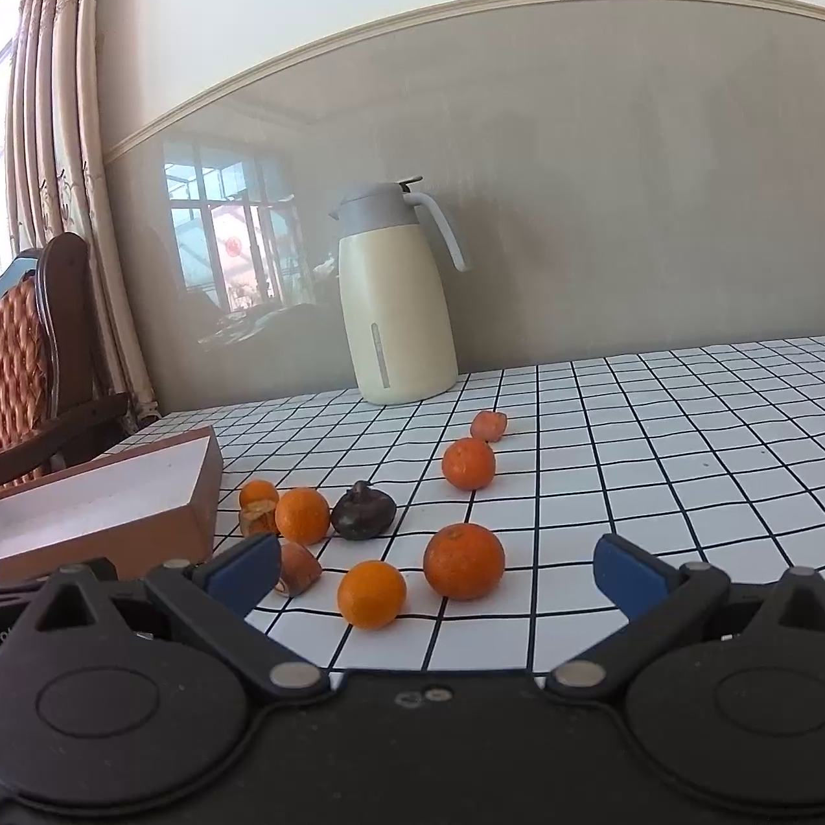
For a time-of-flight sensor at the lens, would the cream thermos jug or the dark wrinkled fruit at (366, 510) return its echo later? Choose the cream thermos jug or the dark wrinkled fruit at (366, 510).
A) the cream thermos jug B) the dark wrinkled fruit
-> A
If a background remover erased everything farther away than the nearer of the cream thermos jug and the orange at (373, 592), would the cream thermos jug survive?
A) no B) yes
-> A
